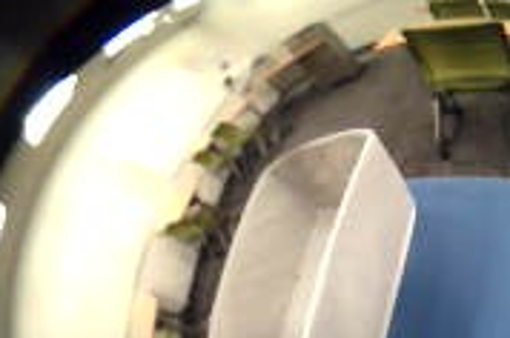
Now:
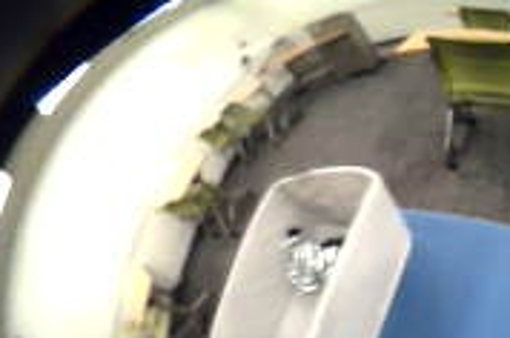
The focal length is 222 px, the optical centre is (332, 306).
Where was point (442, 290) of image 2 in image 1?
[459, 254]
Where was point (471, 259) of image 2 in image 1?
[484, 218]
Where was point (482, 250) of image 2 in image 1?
[494, 207]
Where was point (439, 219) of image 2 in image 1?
[443, 184]
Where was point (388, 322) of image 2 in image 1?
[404, 298]
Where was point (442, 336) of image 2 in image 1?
[468, 304]
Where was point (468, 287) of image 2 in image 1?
[487, 247]
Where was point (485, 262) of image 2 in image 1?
[500, 218]
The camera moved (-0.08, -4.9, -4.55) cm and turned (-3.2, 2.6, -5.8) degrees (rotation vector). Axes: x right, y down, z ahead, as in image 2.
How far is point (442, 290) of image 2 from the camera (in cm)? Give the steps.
Same point in image 1: (459, 254)
Lens distortion: too large to triangulate
Depth by eye ≈ 34.9 cm
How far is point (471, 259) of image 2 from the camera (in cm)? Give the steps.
Same point in image 1: (484, 218)
Lens distortion: too large to triangulate
Depth by eye ≈ 33.6 cm
